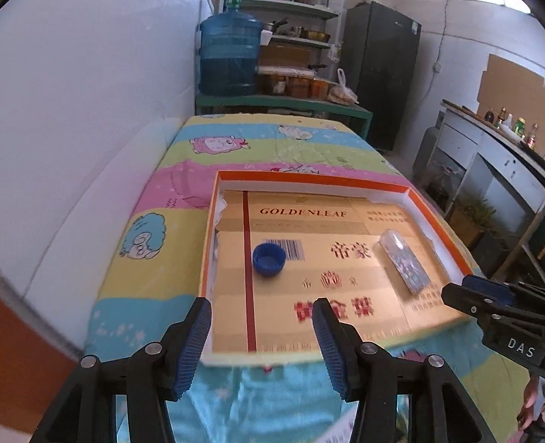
shallower of pixel (215, 279) and pixel (230, 151) ... pixel (215, 279)
shallower of pixel (231, 262) and pixel (352, 235) ... pixel (231, 262)
3D dist pixel (230, 151) to pixel (352, 235) ... 27.9 centimetres
distance from camera to pixel (389, 244) ... 24.8 centimetres
